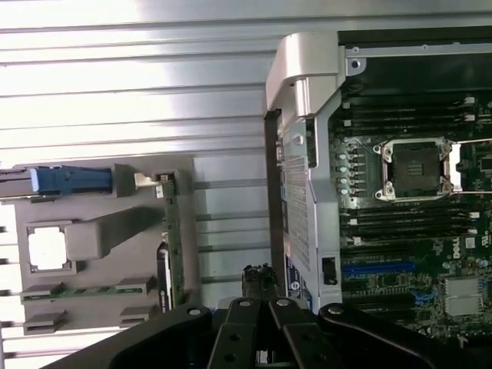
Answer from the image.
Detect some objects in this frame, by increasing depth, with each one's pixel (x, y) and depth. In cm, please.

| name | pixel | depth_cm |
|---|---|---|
| green RAM module | [62, 293] | 35.2 |
| green motherboard | [412, 174] | 36.4 |
| blue plastic connector | [391, 267] | 36.6 |

